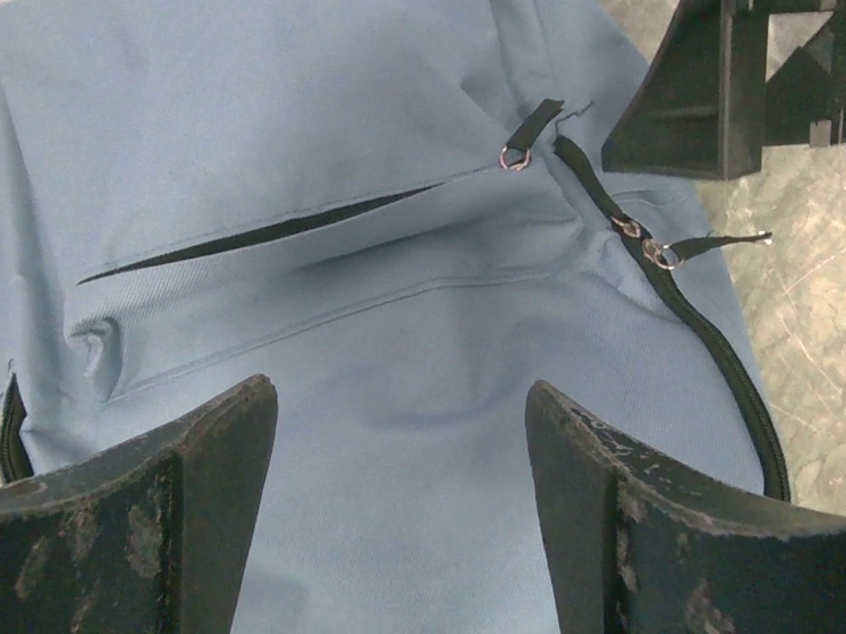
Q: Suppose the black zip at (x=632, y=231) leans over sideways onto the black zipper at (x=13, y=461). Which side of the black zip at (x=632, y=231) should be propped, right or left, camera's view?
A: left
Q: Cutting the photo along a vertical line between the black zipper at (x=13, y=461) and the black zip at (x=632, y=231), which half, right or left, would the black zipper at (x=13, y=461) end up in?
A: left
